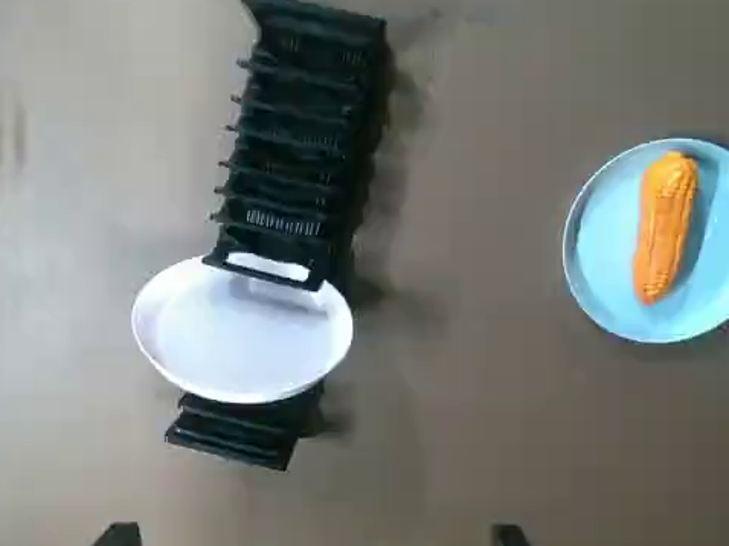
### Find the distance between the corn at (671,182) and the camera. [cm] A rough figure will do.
Approximately 50cm.

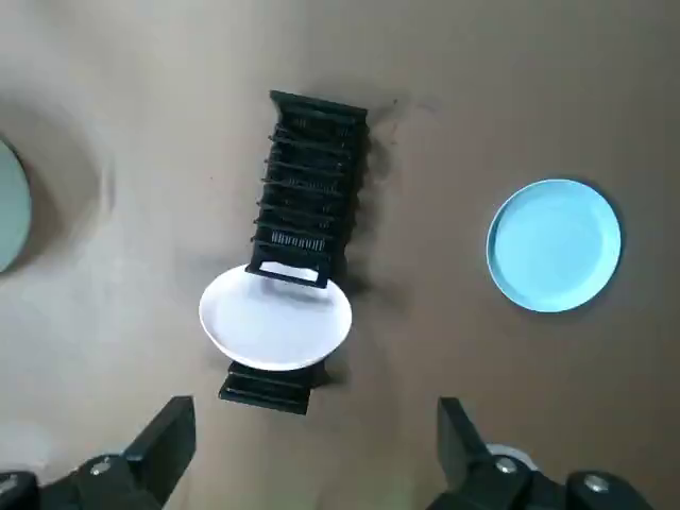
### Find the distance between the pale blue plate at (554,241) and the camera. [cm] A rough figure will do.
Approximately 58cm.

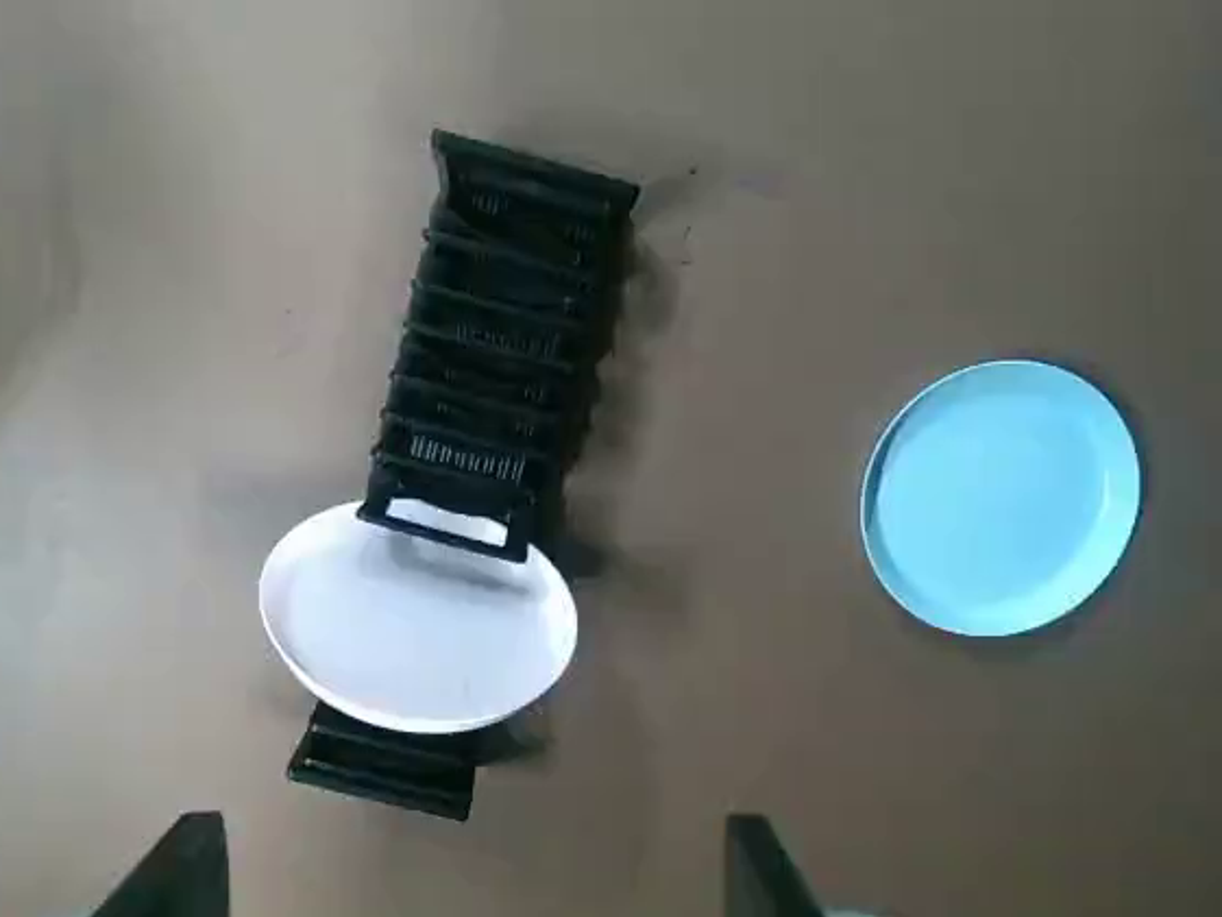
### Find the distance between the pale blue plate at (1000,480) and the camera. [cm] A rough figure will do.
Approximately 57cm.

